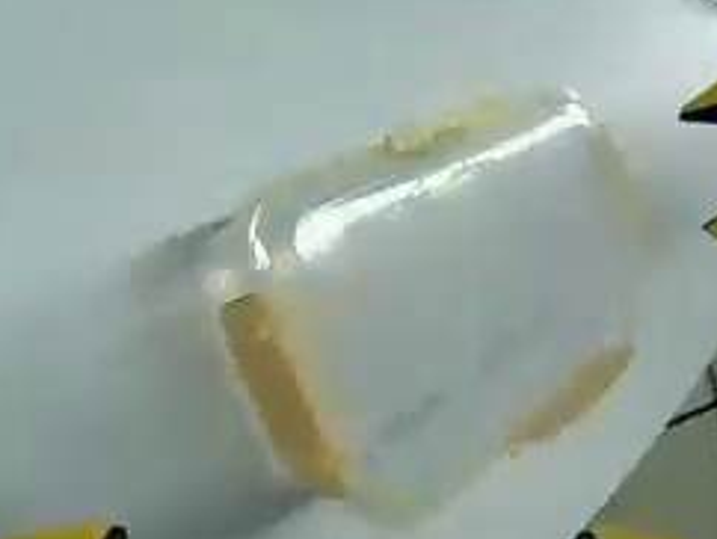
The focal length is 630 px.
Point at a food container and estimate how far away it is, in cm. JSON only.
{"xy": [422, 294], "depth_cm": 18.5}
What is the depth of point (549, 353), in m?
0.211
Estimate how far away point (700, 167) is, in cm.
47.2
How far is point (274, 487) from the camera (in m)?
0.226
